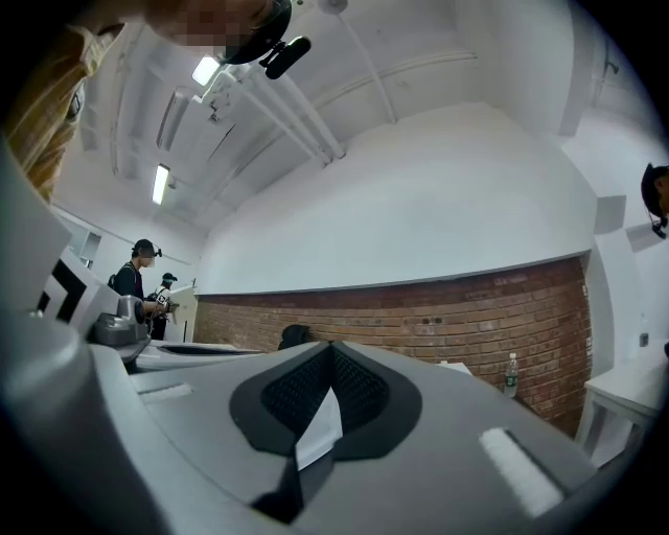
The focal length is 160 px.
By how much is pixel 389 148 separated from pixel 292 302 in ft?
5.363

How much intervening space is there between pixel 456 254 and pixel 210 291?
3.225m

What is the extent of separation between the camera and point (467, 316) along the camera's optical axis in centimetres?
68.9

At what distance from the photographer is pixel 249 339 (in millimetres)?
1548

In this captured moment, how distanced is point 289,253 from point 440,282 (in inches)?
47.71

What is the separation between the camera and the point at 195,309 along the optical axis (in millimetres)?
2868

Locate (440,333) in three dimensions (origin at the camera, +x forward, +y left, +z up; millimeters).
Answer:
(739, -589, -387)

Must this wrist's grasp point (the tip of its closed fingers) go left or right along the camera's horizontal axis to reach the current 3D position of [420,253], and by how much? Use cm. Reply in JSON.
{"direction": "right", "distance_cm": 48.7}

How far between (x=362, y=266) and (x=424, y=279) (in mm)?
378

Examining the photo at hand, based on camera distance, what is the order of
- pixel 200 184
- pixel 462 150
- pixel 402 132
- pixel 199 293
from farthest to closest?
pixel 199 293 > pixel 200 184 > pixel 402 132 > pixel 462 150

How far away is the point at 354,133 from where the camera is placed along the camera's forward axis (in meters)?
1.464

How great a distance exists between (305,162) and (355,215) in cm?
131.3

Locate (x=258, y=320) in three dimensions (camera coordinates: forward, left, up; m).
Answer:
(1.551, 0.821, -0.603)

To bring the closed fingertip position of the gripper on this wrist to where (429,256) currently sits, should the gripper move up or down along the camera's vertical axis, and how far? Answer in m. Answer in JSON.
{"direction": "up", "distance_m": 0.097}

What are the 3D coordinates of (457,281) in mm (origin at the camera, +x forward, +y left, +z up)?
(772, -707, -99)

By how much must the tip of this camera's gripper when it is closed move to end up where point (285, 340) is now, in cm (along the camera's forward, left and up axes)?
(105.4, 38.5, -55.4)

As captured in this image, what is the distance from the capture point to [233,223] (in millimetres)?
2551

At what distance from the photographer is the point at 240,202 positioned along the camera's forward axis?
2.556 meters

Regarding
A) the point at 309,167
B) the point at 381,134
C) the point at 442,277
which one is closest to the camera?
the point at 442,277

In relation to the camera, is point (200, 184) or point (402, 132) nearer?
point (402, 132)

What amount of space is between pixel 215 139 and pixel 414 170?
1.967 m

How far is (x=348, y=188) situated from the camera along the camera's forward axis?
1.264m

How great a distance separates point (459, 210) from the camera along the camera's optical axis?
29.55 inches

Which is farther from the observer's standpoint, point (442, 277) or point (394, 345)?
point (394, 345)

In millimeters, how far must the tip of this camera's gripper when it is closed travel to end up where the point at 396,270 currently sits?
835

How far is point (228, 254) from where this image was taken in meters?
2.224
